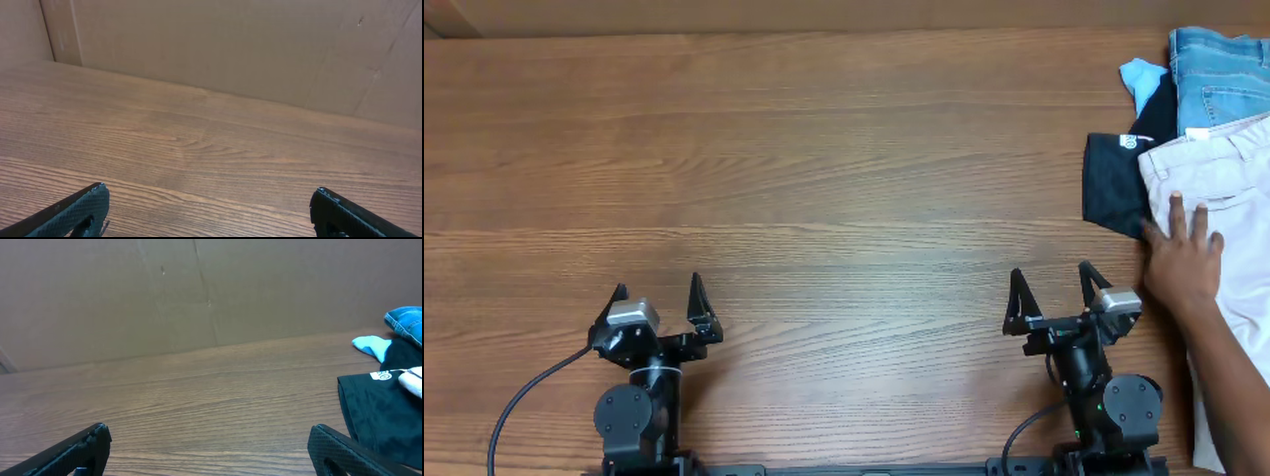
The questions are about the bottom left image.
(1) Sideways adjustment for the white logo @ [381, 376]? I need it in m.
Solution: Just about 0.278 meters right.
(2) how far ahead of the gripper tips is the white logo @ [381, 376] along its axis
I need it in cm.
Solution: Close to 23.0 centimeters.
